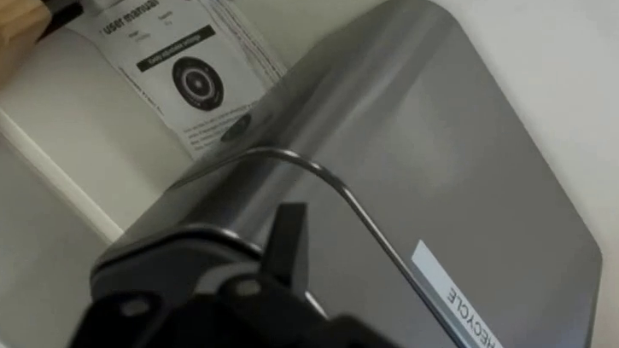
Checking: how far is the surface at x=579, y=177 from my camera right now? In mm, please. 386 millimetres
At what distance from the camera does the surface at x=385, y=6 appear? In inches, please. 14.3 inches
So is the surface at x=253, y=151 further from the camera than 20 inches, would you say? no
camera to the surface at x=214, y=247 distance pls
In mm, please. 217 millimetres
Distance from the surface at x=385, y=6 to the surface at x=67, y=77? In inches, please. 9.8 inches
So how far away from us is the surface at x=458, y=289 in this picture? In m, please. 0.276 metres
